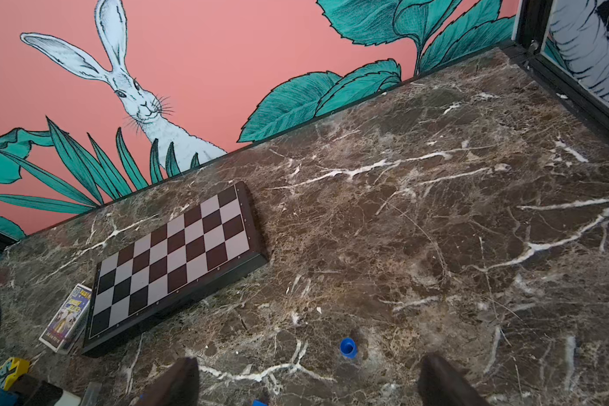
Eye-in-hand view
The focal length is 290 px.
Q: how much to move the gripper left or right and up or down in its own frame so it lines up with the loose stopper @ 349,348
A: Right: 4.5 cm, then down: 17.5 cm
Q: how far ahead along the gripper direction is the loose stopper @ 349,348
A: 14.4 cm
